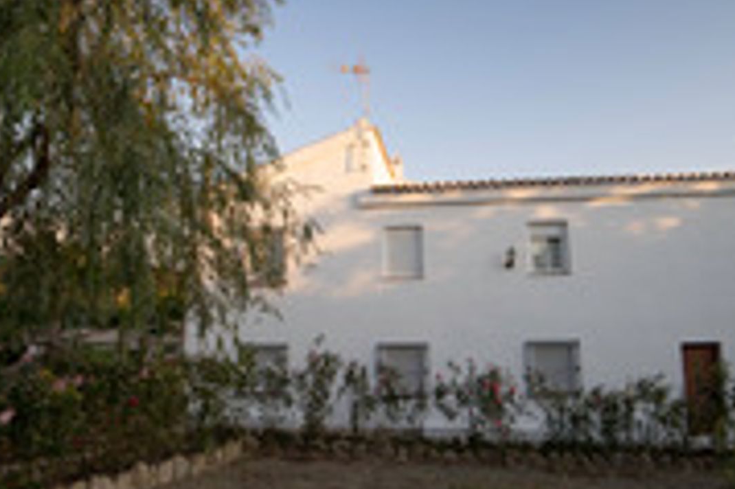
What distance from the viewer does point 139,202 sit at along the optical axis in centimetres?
416

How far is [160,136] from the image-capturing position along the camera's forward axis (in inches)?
185

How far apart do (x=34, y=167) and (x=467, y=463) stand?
7.37 m

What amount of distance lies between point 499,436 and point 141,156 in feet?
26.4

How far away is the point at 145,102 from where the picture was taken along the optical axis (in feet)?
16.3

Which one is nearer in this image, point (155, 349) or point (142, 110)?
point (142, 110)

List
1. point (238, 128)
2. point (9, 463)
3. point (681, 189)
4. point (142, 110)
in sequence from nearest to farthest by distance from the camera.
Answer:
point (142, 110) → point (238, 128) → point (9, 463) → point (681, 189)

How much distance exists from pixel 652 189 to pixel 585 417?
4666mm

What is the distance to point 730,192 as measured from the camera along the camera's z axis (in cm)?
1111

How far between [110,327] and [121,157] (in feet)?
8.47

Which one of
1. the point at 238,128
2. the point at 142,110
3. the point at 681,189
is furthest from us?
the point at 681,189

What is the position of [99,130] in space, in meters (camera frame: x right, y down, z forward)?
(-1.99, -0.84, 4.36)

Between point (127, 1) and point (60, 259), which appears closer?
point (127, 1)

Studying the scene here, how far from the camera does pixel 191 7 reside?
529 cm

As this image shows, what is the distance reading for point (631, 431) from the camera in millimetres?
9611

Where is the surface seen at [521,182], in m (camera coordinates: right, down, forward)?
(3.09, -1.25, 11.77)

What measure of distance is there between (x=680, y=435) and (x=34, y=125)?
1016 centimetres

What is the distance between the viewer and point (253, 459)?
9265 millimetres

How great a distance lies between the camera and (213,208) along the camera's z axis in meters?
5.62

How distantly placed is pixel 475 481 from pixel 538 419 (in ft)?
8.90

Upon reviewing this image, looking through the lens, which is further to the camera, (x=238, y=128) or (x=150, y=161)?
(x=238, y=128)

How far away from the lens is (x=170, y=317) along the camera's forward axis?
6.04 meters

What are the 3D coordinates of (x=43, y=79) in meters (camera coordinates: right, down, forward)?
(-2.20, -1.12, 3.98)
